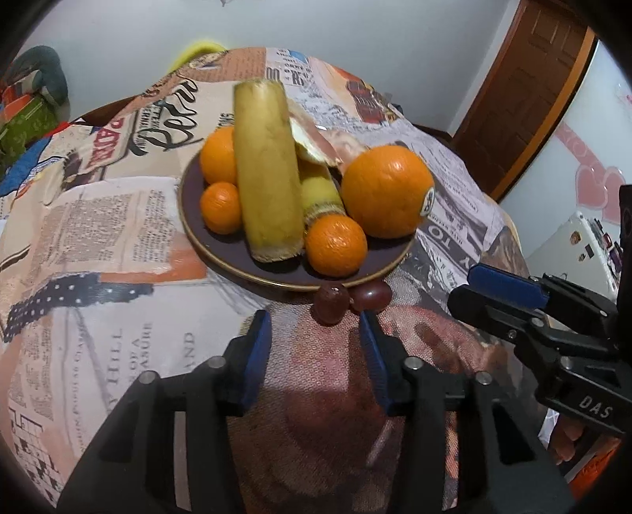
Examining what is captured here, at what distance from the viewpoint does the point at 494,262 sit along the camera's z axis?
8.96 inches

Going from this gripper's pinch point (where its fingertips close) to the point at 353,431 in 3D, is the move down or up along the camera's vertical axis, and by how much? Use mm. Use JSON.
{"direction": "down", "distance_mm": 54}

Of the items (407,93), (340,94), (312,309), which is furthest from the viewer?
(407,93)

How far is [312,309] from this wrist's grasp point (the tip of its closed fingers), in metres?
0.012

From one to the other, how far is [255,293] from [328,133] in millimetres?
172

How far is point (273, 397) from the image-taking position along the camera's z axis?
0.344 ft

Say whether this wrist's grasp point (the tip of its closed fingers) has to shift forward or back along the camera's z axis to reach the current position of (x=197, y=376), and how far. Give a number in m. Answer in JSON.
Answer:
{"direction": "back", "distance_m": 0.064}

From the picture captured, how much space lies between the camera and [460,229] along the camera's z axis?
217mm

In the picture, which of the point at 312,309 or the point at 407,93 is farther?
the point at 407,93

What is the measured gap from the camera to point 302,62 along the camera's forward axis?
449 mm

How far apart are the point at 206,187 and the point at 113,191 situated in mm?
87

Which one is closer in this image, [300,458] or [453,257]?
[300,458]

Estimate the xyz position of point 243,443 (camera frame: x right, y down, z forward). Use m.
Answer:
(-0.035, 0.089, 0.086)

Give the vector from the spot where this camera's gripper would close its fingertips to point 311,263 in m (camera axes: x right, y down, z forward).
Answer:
(-0.003, -0.030, 0.008)

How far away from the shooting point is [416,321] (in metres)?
0.145

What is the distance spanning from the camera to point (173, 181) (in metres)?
0.168

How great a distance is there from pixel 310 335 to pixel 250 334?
4.4 cm

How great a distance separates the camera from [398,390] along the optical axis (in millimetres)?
66

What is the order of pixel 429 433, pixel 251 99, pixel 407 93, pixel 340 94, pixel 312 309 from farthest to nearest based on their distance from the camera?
pixel 407 93 → pixel 340 94 → pixel 312 309 → pixel 251 99 → pixel 429 433

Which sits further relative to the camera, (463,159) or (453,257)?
(463,159)

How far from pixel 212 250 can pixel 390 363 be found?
0.113 meters

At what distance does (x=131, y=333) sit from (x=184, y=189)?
10.8 cm

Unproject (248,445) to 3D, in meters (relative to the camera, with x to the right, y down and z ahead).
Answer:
(-0.032, 0.090, 0.086)

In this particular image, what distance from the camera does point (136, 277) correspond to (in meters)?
0.121

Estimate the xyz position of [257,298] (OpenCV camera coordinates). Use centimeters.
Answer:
(-3.5, 2.5, 14.0)

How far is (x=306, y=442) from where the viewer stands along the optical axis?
0.092 m

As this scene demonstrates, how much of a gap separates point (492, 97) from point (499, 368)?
224.2cm
